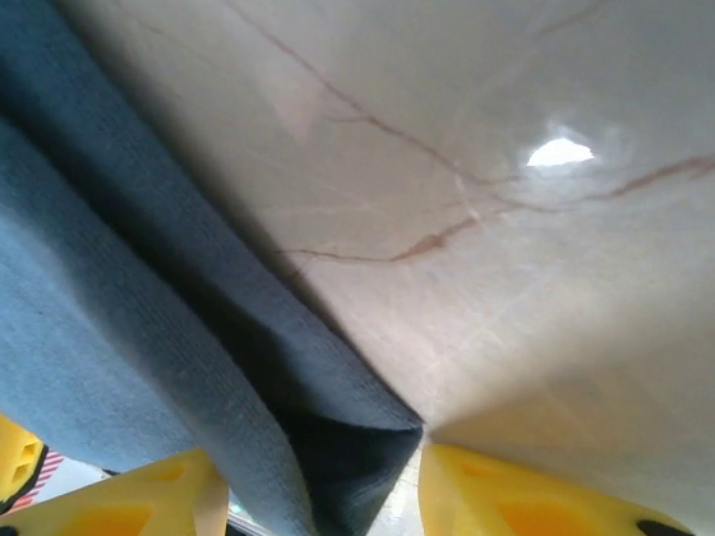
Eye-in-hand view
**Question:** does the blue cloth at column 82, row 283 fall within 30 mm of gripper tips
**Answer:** no

